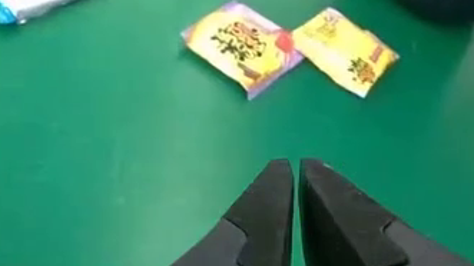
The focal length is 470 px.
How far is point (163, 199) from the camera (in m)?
0.274
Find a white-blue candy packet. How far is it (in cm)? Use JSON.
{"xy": [16, 3], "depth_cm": 32.0}
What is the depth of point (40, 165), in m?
0.267
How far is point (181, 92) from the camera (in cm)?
32.4
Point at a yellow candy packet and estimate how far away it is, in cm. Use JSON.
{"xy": [341, 47], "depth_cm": 38.6}
